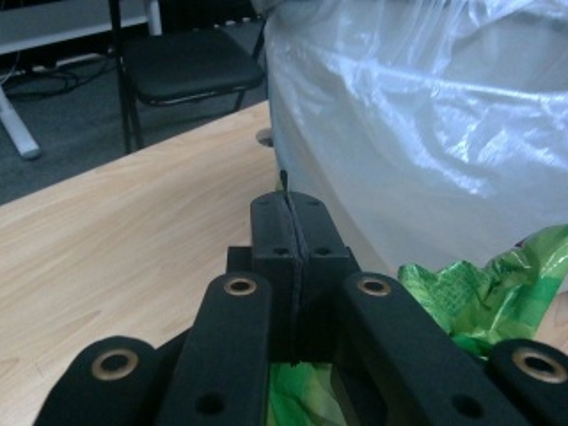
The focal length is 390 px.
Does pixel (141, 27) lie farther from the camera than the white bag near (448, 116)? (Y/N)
Y

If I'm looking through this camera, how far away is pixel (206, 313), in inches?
2.6

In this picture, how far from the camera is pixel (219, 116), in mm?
1597

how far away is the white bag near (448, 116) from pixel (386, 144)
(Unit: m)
0.027

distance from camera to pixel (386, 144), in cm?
17.7

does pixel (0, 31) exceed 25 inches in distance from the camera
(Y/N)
Y

